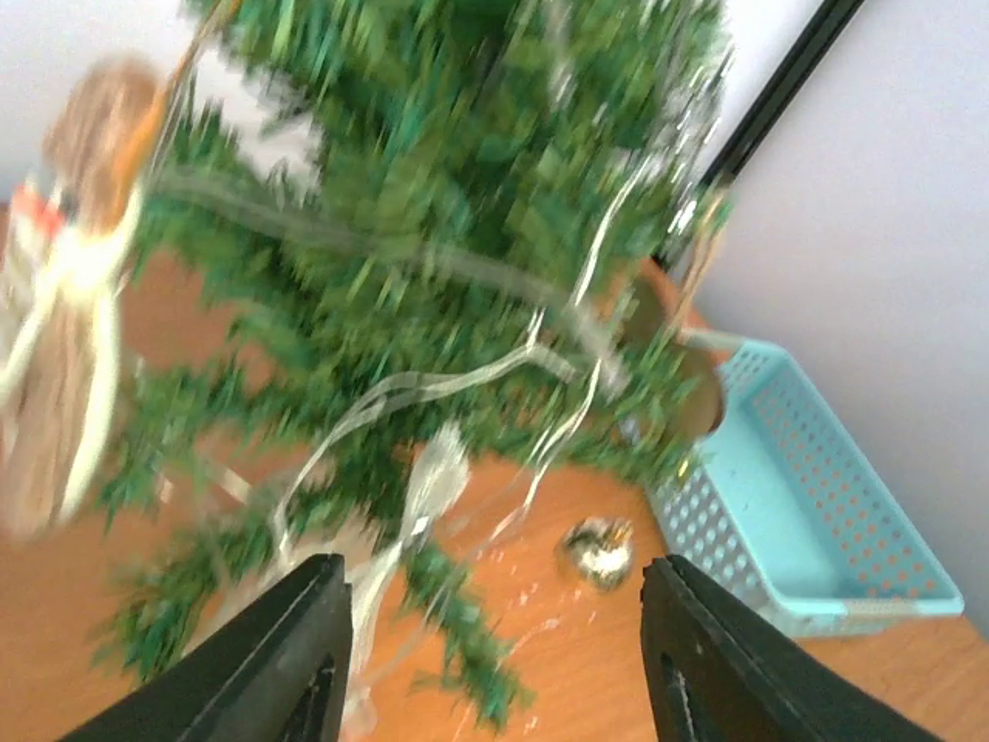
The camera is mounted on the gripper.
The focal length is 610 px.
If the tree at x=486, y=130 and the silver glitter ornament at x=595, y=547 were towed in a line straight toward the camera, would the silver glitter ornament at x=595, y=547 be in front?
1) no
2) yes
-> 1
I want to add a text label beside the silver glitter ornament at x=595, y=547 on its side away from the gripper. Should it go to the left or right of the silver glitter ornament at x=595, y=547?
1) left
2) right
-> 2
